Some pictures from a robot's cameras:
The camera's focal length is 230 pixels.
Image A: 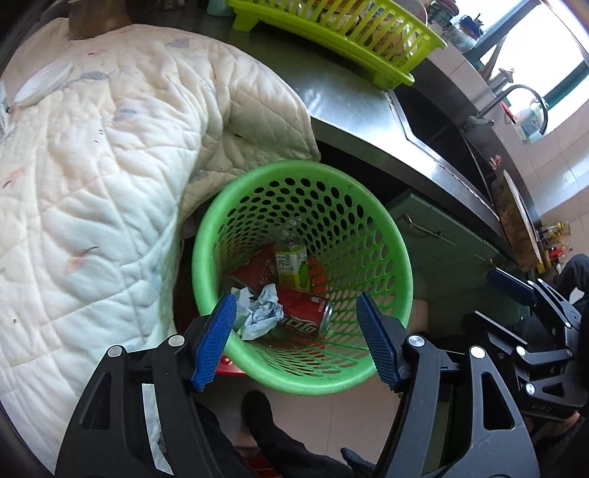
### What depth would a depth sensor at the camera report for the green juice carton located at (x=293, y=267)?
383 millimetres from the camera.

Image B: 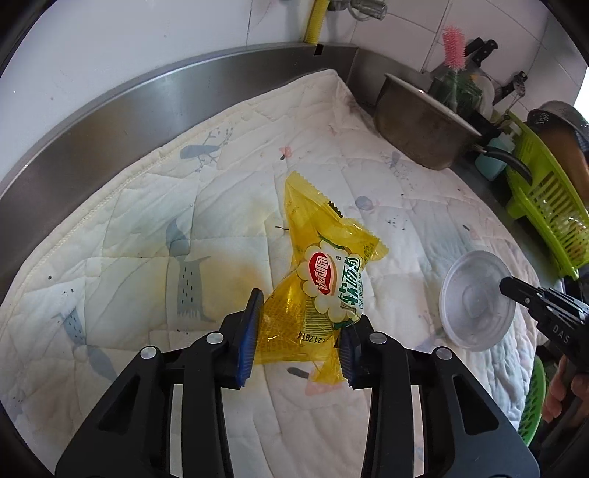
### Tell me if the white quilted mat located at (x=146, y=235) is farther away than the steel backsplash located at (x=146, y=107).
Yes.

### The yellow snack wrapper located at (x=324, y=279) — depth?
It's about 95 millimetres away.

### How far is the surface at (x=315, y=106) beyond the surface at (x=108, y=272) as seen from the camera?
Estimated 160 millimetres.

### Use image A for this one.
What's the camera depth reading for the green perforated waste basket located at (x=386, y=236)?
308 millimetres or so.

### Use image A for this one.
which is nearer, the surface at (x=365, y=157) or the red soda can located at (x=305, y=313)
The surface at (x=365, y=157) sits closer.

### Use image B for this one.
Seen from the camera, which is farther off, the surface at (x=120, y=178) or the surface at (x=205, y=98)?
The surface at (x=205, y=98) lies farther out.

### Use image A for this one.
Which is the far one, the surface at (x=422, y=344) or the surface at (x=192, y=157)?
the surface at (x=192, y=157)

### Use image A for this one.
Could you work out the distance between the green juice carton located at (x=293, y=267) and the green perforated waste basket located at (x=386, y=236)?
Close to 163 millimetres.

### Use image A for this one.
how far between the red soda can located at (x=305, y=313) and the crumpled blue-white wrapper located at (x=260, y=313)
It's about 73 millimetres.

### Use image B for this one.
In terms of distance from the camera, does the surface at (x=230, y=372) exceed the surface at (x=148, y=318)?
No.

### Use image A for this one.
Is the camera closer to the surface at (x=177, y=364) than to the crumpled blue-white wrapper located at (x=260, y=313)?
Yes.

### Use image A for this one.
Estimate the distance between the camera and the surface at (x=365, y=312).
Approximately 103 millimetres.

